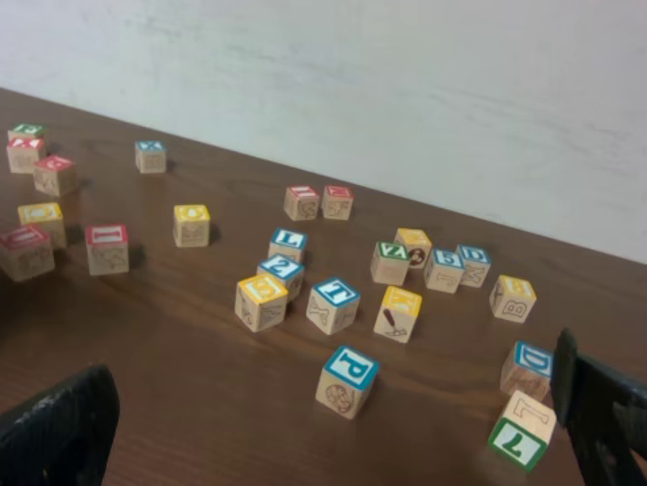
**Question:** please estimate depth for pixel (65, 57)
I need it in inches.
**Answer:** Approx. 25.4 inches.

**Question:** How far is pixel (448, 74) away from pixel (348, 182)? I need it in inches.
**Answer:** Approx. 7.7 inches.

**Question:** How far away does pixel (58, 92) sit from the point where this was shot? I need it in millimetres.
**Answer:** Approx. 675 millimetres.

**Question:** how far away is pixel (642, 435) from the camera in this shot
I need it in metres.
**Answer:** Approx. 0.070 metres.

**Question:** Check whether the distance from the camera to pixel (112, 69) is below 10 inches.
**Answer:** No.

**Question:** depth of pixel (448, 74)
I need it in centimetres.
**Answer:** Approx. 53.6 centimetres.

